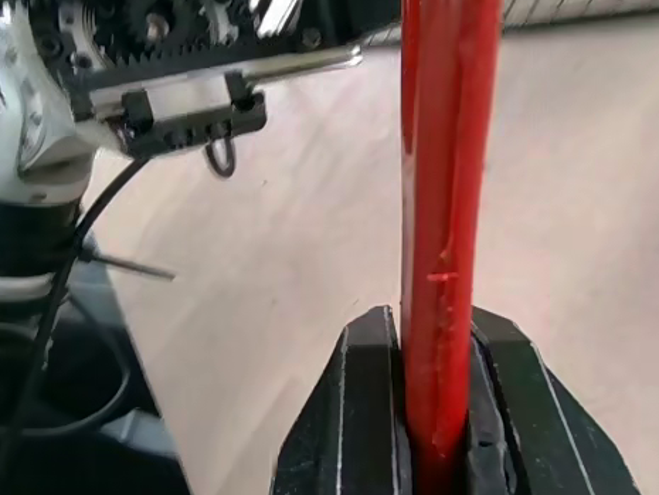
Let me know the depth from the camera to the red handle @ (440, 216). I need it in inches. 2in
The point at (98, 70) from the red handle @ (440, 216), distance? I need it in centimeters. 11cm
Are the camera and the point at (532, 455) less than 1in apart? no
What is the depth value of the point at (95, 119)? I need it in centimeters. 14cm
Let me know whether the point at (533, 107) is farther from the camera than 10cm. yes
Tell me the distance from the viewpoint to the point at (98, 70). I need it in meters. 0.14m
